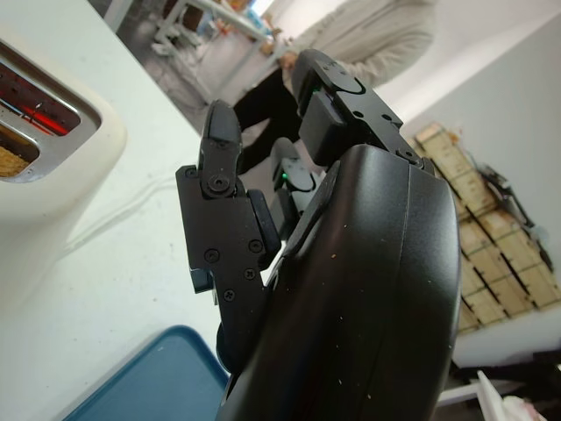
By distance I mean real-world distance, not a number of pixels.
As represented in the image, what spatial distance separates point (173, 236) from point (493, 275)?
3244mm

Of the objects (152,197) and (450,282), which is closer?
(450,282)

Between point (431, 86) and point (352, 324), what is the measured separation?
3427mm

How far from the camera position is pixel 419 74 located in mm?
2841

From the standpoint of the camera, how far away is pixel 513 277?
2.420 meters

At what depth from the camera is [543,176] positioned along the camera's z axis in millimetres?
2267

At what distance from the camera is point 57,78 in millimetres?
159

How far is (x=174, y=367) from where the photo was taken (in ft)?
0.897

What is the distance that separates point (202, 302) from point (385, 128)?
0.322 metres

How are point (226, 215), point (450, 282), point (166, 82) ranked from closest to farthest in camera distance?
point (450, 282) → point (226, 215) → point (166, 82)

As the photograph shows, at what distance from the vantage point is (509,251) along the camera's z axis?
7.901 feet

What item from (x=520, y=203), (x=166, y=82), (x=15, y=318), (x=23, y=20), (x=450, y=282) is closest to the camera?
(x=450, y=282)

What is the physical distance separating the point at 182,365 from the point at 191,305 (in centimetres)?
6.6

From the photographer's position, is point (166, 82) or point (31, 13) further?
point (166, 82)

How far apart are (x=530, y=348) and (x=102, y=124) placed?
12.201 ft

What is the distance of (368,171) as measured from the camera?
2.68 inches

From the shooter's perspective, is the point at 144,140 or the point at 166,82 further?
the point at 166,82

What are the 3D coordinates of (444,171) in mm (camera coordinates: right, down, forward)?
(1771, -352, 2674)

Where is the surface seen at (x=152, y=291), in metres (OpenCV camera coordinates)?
(-0.135, 0.098, 0.301)

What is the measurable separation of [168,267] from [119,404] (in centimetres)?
14.4

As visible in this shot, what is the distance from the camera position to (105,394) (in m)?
0.219

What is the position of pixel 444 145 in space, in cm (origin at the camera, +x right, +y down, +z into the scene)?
(175.6, -61.5, 265.0)

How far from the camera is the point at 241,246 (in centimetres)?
7.5
